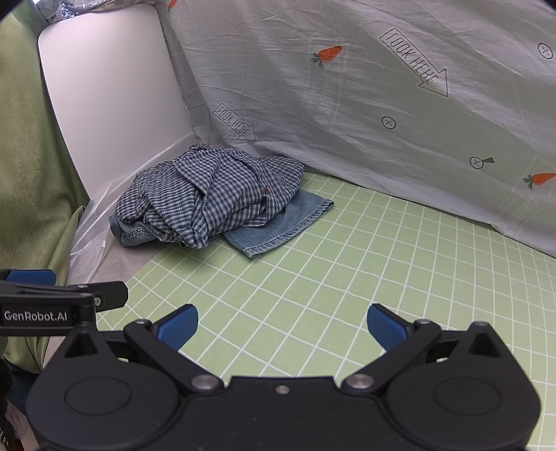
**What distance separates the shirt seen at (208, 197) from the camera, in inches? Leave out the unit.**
17.2

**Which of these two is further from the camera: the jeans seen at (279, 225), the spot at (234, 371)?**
jeans seen at (279, 225)

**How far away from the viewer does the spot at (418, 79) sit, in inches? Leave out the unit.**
13.8

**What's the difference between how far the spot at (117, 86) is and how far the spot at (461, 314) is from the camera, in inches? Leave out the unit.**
9.6

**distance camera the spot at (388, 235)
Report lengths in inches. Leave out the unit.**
17.1

